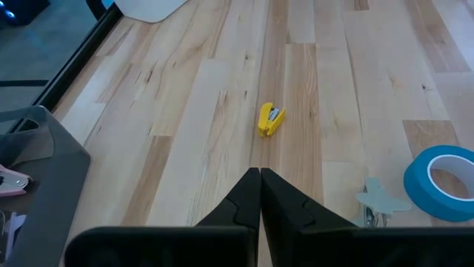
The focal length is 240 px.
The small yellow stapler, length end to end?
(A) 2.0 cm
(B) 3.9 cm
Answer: (B) 3.9 cm
